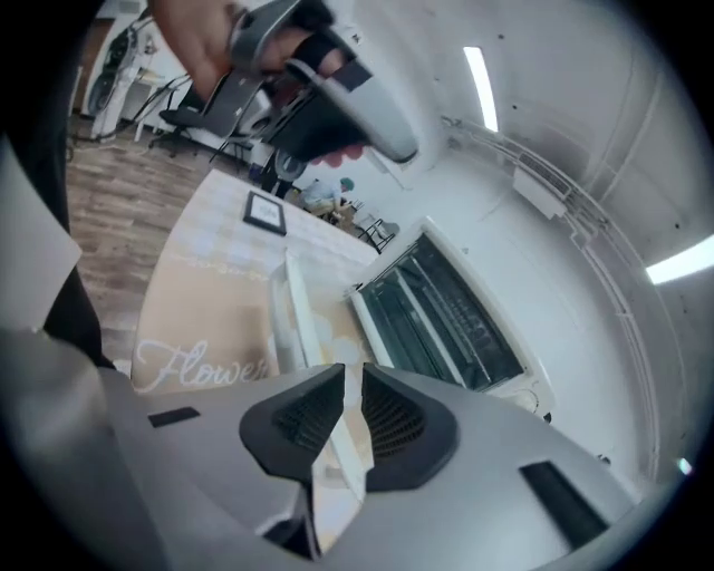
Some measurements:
Of the two, pixel <257, 181> and pixel <389, 197>, the farther is pixel <389, 197>.
A string stretched from pixel <472, 358> to pixel <389, 197> would measure 4.09 metres.
The z-distance from the camera to pixel <329, 359> is 0.28 metres.
